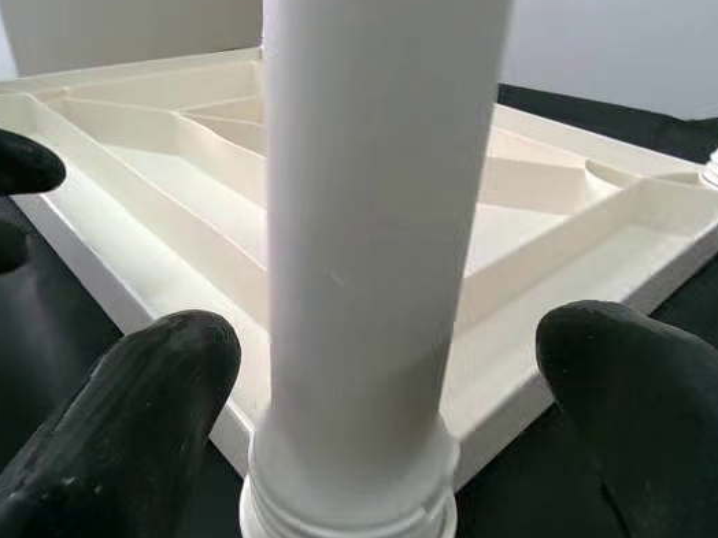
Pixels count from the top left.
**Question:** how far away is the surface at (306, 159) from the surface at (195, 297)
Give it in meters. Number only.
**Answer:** 0.177

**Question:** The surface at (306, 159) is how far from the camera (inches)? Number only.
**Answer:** 3.0

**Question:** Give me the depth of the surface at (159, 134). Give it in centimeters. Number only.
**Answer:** 39.4

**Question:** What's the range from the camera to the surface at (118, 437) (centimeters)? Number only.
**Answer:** 6.0

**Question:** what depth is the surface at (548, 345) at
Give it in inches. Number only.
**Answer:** 3.7

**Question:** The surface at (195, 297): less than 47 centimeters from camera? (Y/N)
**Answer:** Y.

